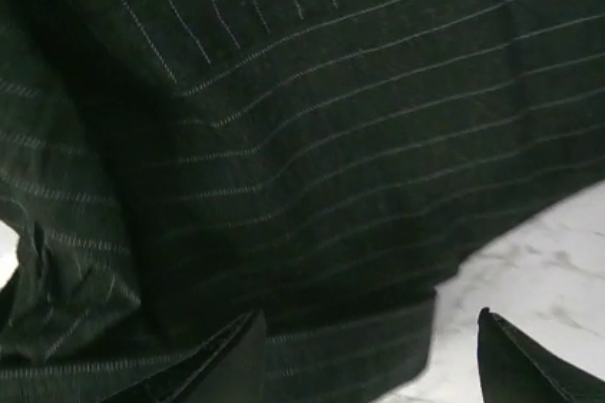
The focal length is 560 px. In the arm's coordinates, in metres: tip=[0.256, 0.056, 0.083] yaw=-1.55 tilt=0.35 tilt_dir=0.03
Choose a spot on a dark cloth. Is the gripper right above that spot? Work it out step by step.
Dark cloth: pixel (225, 112)
Spot straight below the gripper: (371, 226)
Gap right in the image: about -0.044 m
Gap up in the image: about 0.043 m
Image right, in the arm's axes = (cos(yaw), sin(yaw)) = (cos(-1.55), sin(-1.55)) = (0.021, -1.000)
Image up, in the arm's axes = (-sin(yaw), cos(yaw)) = (1.000, 0.021)
Move = gap right * image right + gap up * image up = -0.044 * (0.021, -1.000) + 0.043 * (1.000, 0.021) = (0.042, 0.045) m
Target = tip + move = (0.256, 0.056) + (0.042, 0.045) = (0.298, 0.101) m
Length of the move = sqrt(0.042^2 + 0.045^2) = 0.062 m
Lined up (within 0.02 m)? 0.062 >= 0.02, so no
